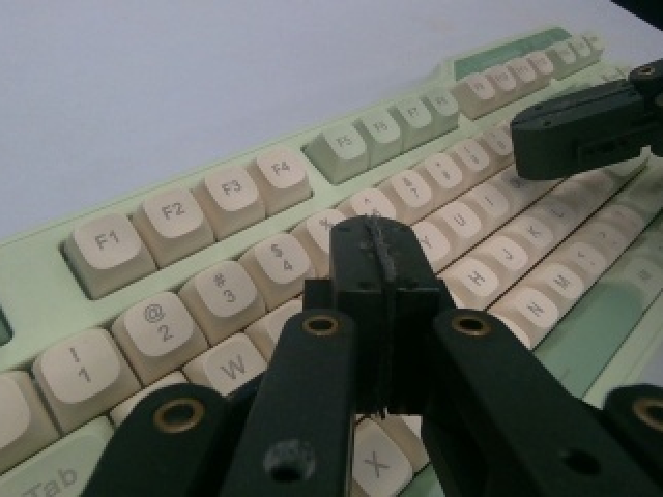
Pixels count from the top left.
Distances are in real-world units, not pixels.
Operator: distance pixel (102,396) and pixel (431,54)
Robot: It's about 27.7 cm.
Operator: What distance separates pixel (434,92) from the camera?
Robot: Looks like 19.1 cm.
Operator: What depth does the camera see pixel (431,54) at?
Robot: It's about 29.3 cm away.
Operator: I wonder if pixel (444,386) is further away from the camera than pixel (218,85). (yes/no)
Robot: No.
